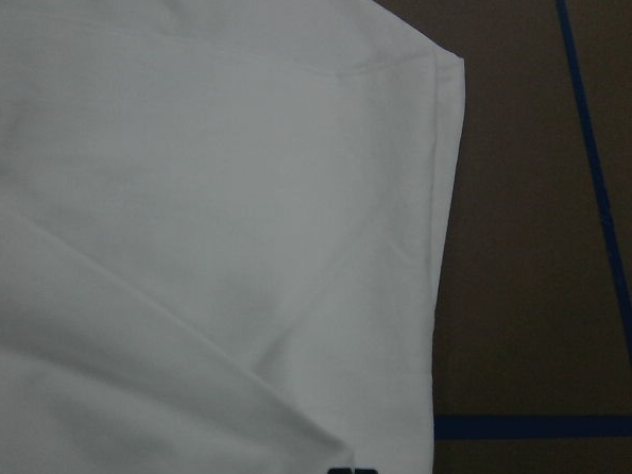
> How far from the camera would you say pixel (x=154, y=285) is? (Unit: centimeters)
About 18.4 centimeters.
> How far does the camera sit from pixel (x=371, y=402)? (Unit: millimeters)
Looks like 195 millimeters.
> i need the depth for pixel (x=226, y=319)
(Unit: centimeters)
Roughly 19.0 centimeters from the viewpoint.
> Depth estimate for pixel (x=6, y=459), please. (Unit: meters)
0.148 meters or so.
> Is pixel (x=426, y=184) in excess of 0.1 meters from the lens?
yes
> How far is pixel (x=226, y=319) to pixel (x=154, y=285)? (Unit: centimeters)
Straight line: 3.0 centimeters.
